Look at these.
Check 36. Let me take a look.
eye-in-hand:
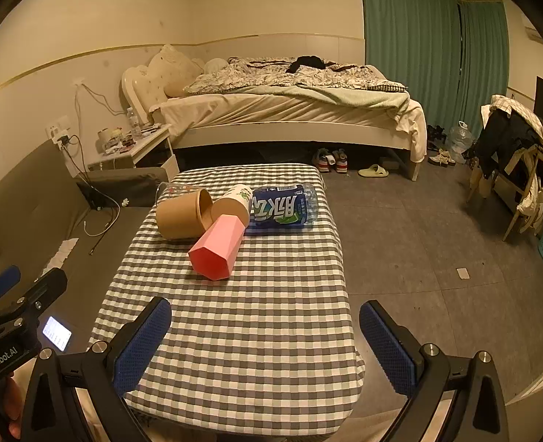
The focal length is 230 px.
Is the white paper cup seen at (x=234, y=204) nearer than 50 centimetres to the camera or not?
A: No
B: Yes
B
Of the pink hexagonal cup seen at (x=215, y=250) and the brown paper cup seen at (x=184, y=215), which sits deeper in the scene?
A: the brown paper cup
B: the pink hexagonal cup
A
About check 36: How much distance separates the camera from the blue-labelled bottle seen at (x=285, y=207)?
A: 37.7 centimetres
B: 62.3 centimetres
A
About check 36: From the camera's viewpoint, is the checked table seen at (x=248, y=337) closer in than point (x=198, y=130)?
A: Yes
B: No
A
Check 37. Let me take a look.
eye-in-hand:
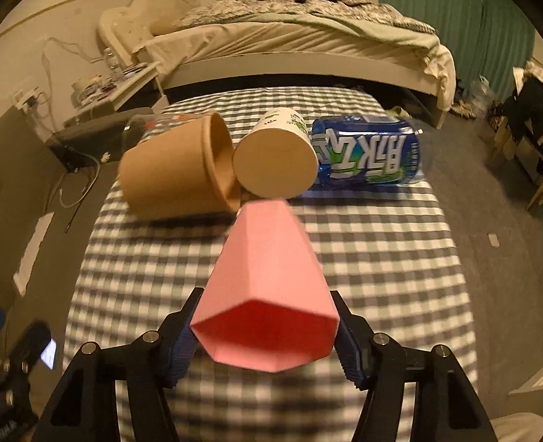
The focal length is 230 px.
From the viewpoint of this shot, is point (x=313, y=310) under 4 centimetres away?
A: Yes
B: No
B
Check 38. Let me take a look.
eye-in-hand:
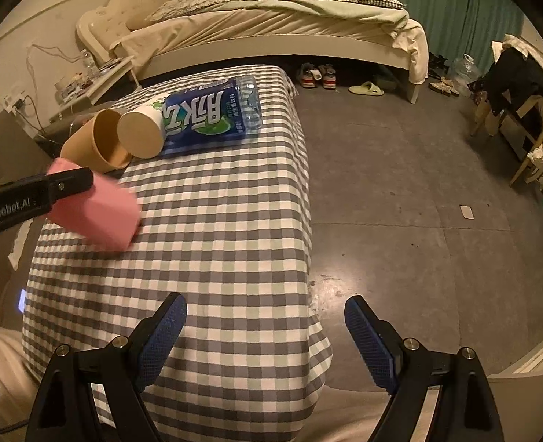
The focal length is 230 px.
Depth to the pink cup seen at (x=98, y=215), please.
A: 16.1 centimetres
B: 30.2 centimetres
A
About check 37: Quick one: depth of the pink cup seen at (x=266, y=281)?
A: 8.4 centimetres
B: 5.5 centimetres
A
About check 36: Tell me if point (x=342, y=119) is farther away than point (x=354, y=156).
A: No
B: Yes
A
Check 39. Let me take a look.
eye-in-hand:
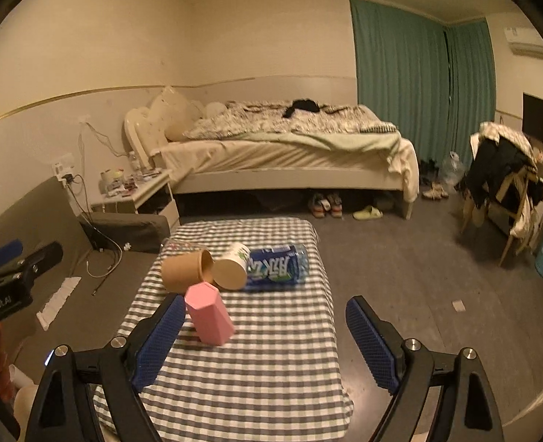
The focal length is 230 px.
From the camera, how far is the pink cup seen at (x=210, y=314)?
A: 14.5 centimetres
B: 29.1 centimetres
B
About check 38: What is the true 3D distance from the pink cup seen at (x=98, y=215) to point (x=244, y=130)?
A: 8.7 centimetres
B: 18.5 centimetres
B
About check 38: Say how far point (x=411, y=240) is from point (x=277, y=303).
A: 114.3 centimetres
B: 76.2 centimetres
B
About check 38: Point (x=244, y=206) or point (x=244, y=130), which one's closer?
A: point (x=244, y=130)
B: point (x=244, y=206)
B
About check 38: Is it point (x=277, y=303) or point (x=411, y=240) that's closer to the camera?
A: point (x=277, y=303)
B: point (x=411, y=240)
A
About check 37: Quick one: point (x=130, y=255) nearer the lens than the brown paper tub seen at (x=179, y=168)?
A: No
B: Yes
A
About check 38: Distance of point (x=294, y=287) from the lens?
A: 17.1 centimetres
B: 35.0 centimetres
A
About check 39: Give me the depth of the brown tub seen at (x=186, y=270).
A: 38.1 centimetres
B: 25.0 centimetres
A
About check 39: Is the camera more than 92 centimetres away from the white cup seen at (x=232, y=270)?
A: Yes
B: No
B
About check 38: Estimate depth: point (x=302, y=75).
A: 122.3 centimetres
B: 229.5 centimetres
A
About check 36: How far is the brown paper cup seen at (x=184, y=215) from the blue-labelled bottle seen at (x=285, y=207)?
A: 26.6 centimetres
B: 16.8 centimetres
B
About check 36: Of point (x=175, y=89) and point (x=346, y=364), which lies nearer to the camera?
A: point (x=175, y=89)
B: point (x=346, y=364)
B
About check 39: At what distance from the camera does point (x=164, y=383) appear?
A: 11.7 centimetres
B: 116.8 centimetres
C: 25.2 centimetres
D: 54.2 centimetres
C
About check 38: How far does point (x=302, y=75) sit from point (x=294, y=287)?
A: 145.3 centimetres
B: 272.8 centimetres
A
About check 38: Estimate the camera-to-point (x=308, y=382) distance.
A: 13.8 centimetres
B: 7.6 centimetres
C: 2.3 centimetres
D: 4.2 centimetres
A
